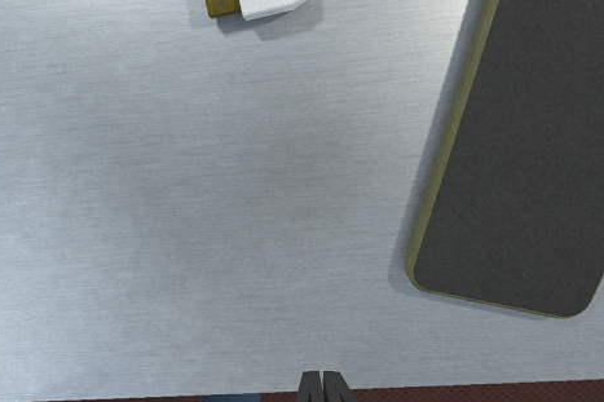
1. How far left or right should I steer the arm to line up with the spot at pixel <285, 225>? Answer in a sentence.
To line the gripper up with the spot at pixel <285, 225>, it needs to move 8 mm left.
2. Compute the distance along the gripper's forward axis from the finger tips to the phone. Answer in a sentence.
Only counting the approach direction, the phone is forward of the fingertip plane by 70 mm.
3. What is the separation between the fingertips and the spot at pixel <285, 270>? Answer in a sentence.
The gap from the gripper tips to the spot at pixel <285, 270> is around 82 mm.
